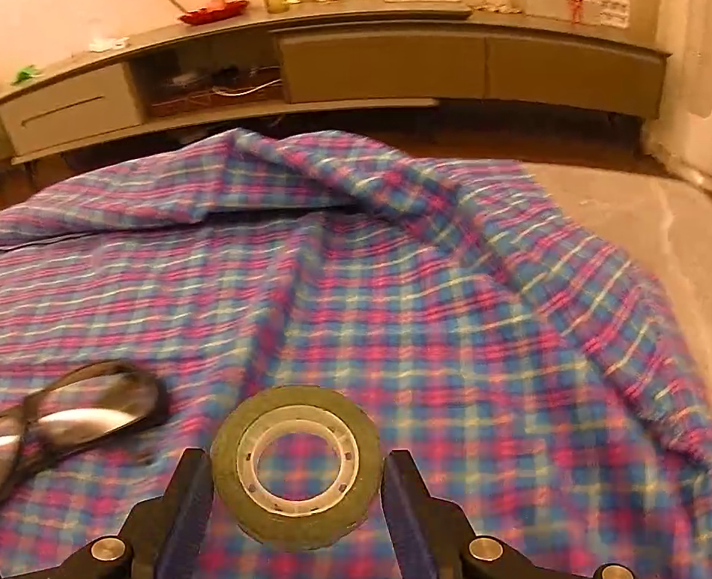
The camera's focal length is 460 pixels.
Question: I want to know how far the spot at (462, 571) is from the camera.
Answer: The distance between the camera and the spot at (462, 571) comes out to 6.8 centimeters.

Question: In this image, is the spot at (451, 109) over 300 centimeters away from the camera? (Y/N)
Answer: N

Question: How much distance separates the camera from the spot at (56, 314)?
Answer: In camera coordinates, the spot at (56, 314) has a depth of 29.1 centimeters.

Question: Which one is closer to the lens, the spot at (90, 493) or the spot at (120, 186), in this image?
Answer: Of the spot at (90, 493) and the spot at (120, 186), the lower depth value goes to the spot at (90, 493).

